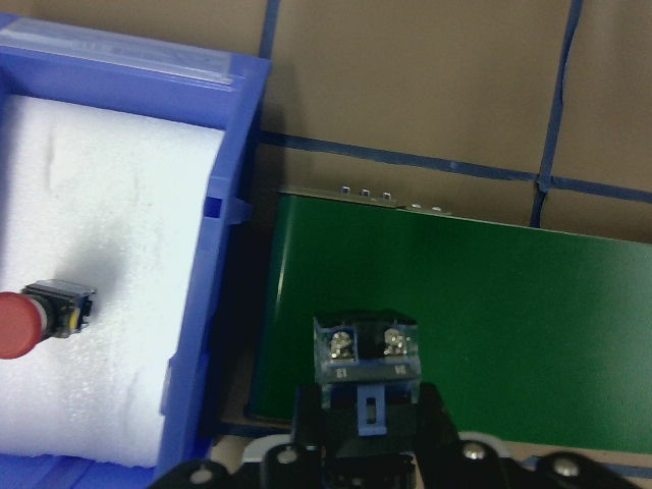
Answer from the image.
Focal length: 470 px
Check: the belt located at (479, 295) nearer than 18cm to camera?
No.
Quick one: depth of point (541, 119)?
39.2cm.
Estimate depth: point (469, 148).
38.9cm.
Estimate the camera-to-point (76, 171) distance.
33.9cm.
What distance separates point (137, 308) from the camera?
34.5cm.
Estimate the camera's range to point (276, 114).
37.8cm.
